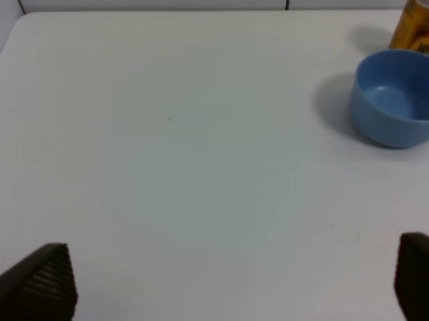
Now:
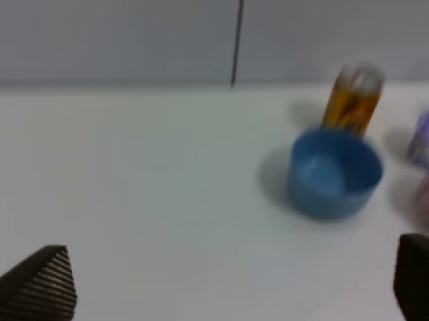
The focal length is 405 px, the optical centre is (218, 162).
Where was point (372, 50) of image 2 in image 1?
out of view
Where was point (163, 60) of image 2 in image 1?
out of view
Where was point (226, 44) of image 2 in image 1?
out of view
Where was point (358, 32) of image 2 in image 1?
out of view
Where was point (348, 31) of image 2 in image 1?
out of view
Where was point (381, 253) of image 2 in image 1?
out of view
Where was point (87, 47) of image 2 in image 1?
out of view
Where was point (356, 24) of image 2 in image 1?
out of view
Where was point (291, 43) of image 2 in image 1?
out of view
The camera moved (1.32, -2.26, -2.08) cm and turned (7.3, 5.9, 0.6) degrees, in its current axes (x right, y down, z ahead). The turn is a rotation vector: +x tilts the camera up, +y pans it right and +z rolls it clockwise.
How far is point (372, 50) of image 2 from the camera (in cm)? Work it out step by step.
Same point in image 1: out of view, so can't triangulate
Depth by eye ~ 66.6 cm
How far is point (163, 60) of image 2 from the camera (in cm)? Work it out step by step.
Same point in image 1: out of view, so can't triangulate
Depth by eye ~ 61.9 cm
